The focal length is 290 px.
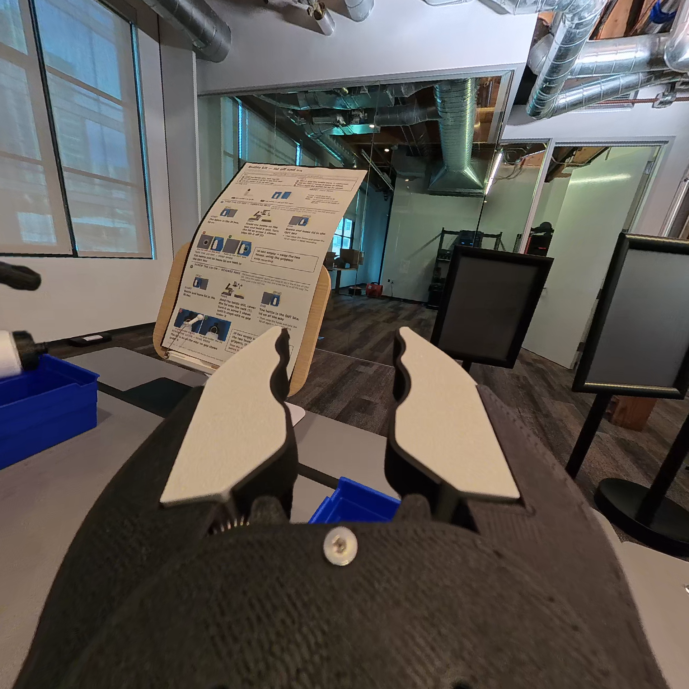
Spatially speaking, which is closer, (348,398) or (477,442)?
(477,442)

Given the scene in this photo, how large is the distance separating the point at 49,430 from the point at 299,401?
167.4 cm

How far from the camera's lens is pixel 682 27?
1.823 metres

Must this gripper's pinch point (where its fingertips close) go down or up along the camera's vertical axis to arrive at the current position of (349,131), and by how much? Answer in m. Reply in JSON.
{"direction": "up", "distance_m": 3.100}

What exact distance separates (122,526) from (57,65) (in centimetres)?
378.7

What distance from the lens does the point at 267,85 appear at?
8.660 feet

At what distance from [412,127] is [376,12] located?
2283 millimetres

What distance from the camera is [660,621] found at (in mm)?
335

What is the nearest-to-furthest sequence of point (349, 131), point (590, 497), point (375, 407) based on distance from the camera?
point (590, 497) → point (375, 407) → point (349, 131)

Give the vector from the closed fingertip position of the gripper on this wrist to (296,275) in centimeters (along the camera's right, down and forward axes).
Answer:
(-7.8, -10.8, 33.2)

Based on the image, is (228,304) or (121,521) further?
(228,304)

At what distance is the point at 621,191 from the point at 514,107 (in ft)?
4.762

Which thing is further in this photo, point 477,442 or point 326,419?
point 326,419

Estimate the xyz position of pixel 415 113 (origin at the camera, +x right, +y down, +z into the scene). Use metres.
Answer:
(0.901, -2.935, 3.674)

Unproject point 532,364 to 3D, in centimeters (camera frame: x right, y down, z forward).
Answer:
(235.7, 24.5, 361.9)

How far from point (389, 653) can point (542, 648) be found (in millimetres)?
21

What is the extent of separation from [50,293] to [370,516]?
3.316 metres

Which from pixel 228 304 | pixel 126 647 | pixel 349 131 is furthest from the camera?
pixel 349 131

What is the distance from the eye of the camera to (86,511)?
0.377m

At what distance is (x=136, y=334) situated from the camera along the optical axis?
3.049 metres

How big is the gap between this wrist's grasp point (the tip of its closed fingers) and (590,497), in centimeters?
202.0

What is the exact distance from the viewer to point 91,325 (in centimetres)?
274.7

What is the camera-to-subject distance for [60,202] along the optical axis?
7.946ft

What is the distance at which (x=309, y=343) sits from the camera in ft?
1.510

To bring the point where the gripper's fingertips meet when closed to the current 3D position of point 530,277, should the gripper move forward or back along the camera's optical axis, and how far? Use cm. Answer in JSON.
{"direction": "forward", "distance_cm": 60.9}

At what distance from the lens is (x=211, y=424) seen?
79 millimetres

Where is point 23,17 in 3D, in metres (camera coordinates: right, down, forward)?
(-2.261, -2.304, 2.034)
